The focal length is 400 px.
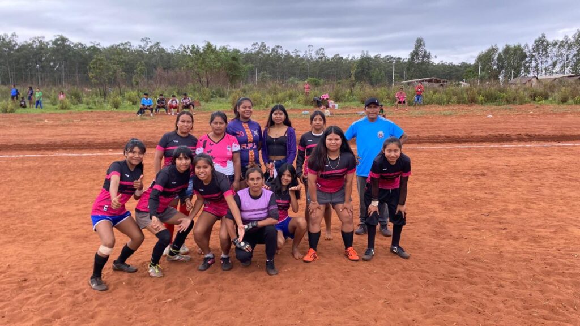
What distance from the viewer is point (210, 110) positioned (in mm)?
22891

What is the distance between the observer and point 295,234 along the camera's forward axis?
15.6 ft

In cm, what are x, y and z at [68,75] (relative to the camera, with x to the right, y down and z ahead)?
(-3202, -1264, 5747)

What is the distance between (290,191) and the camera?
4711 millimetres

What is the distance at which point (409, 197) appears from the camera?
24.6 feet

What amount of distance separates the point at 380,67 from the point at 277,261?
214ft

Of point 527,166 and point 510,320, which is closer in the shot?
point 510,320

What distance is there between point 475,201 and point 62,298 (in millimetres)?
6469

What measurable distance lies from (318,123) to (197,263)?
2.24m

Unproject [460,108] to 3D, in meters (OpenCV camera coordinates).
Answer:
(9.46, -3.04, 22.12)

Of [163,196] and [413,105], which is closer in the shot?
[163,196]

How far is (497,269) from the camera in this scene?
4.49 m

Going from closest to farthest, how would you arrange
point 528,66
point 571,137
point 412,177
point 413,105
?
point 412,177, point 571,137, point 413,105, point 528,66

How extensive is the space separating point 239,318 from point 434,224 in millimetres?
3637

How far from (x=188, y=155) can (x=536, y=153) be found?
10534 mm

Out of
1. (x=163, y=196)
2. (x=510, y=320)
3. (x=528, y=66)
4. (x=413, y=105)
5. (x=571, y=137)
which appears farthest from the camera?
(x=528, y=66)

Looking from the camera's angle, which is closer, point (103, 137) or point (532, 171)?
point (532, 171)

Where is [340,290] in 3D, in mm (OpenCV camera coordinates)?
(511, 1281, 4008)

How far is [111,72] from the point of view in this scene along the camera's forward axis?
98.5 feet

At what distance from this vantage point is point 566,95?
76.1ft

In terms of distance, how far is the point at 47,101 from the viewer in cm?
2983

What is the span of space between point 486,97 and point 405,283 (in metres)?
22.8

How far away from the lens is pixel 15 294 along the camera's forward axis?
13.4 feet
